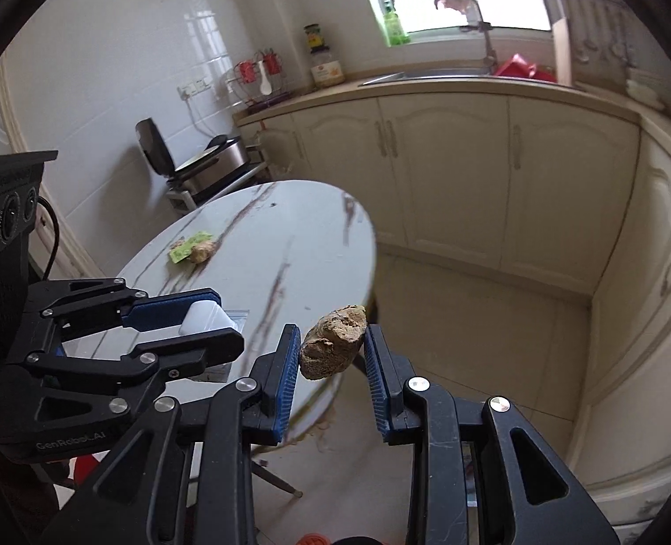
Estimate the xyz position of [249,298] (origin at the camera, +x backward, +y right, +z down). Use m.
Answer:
(-0.274, -0.090, 0.028)

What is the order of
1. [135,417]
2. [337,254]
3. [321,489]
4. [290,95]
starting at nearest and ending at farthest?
[135,417]
[337,254]
[321,489]
[290,95]

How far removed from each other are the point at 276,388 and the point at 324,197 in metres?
0.348

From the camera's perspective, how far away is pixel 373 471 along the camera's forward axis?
24.61 inches

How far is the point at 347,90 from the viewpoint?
79.5 centimetres

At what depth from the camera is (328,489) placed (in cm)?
61.0

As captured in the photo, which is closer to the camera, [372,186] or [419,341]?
[419,341]

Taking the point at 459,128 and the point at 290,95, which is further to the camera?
the point at 290,95

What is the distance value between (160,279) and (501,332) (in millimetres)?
992

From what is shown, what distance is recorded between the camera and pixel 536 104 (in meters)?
0.451

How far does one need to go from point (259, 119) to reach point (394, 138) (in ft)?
2.202

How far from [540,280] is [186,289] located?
1.069 metres

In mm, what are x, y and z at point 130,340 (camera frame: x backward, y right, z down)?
(-286, -280, 96)

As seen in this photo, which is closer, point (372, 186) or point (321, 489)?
point (321, 489)

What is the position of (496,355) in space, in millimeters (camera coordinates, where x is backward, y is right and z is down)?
(-765, 536, 280)

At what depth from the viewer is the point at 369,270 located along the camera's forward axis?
0.253 metres

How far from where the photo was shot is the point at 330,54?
108.6cm

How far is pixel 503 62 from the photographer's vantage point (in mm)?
656

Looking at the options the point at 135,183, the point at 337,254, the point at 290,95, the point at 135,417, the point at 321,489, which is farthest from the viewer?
the point at 290,95

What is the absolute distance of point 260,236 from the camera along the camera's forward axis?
0.362 m

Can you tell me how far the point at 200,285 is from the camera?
321 mm

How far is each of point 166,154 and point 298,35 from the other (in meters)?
0.954

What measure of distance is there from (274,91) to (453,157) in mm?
980
